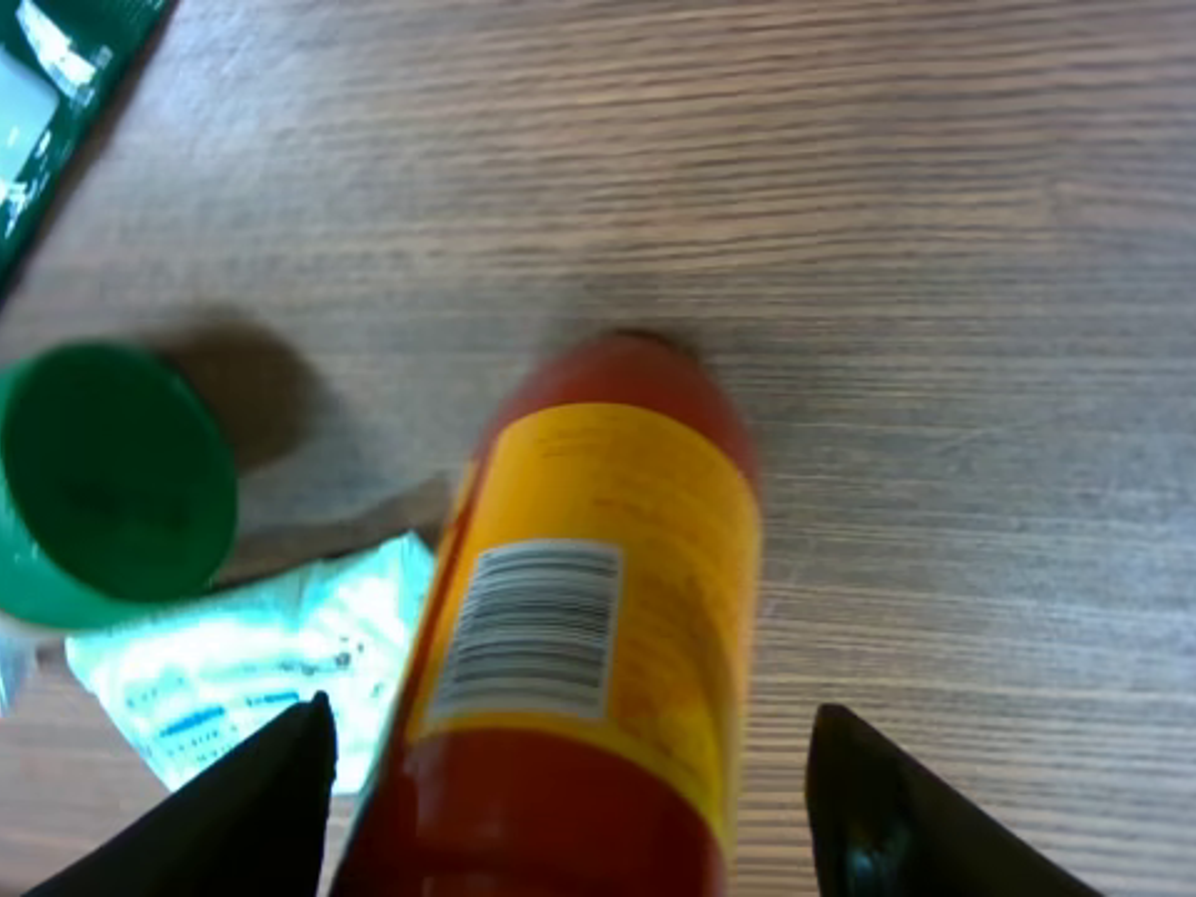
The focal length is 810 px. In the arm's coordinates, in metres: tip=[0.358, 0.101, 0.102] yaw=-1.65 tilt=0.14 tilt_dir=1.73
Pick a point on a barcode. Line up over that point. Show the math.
Barcode: at (536, 621)
Where the gripper would land: (568, 742)
Error right in the picture ~ -0.006 m
Error up in the picture ~ 0.006 m
Picture right, in the arm's axes = (cos(yaw), sin(yaw)) = (cos(-1.65), sin(-1.65)) = (-0.079, -0.997)
Picture up, in the arm's axes = (-sin(yaw), cos(yaw)) = (0.997, -0.079)
Move = error right * picture right + error up * picture up = -0.006 * (-0.079, -0.997) + 0.006 * (0.997, -0.079) = (0.006, 0.006) m
Goal = tip + move = (0.358, 0.101) + (0.006, 0.006) = (0.364, 0.107) m
Length of the move = sqrt(0.006**2 + 0.006**2) = 0.008 m
Lined up before the move (within 0.02 m)? 0.008 < 0.02, so yes
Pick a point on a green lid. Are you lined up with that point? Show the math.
Green lid: at (75, 469)
Where the gripper would land: (568, 742)
Error right in the picture ~ -0.117 m
Error up in the picture ~ -0.008 m (as if seen from straight overhead; perspective puts the point's pixel above the landing spot)
Picture right, in the arm's axes = (cos(yaw), sin(yaw)) = (cos(-1.65), sin(-1.65)) = (-0.079, -0.997)
Picture up, in the arm's axes = (-sin(yaw), cos(yaw)) = (0.997, -0.079)
Move = error right * picture right + error up * picture up = -0.117 * (-0.079, -0.997) + (-0.008) * (0.997, -0.079) = (0.001, 0.117) m
Goal = tip + move = (0.358, 0.101) + (0.001, 0.117) = (0.359, 0.218) m
Length of the move = sqrt(0.001**2 + 0.117**2) = 0.117 m
Lined up (within 0.02 m)? 0.117 >= 0.02, so no
